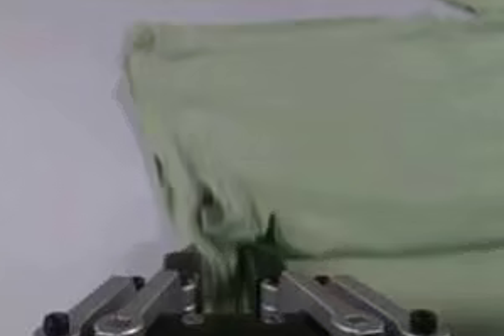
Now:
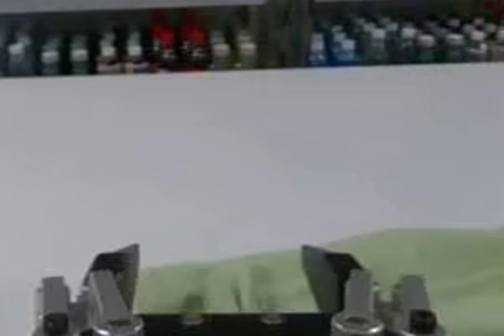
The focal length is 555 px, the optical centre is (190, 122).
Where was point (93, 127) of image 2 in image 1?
[92, 14]
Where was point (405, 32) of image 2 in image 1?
out of view
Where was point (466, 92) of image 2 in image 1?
out of view
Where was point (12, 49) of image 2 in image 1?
out of view
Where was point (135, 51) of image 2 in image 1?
out of view
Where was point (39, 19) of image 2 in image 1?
out of view
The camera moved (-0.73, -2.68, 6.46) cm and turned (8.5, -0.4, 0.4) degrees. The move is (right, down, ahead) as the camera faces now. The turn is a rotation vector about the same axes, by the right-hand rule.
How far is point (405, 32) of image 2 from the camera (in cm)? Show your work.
Same point in image 1: out of view, so can't triangulate
Estimated depth: about 146.1 cm
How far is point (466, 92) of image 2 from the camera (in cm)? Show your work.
Same point in image 1: out of view, so can't triangulate
Estimated depth: about 54.9 cm
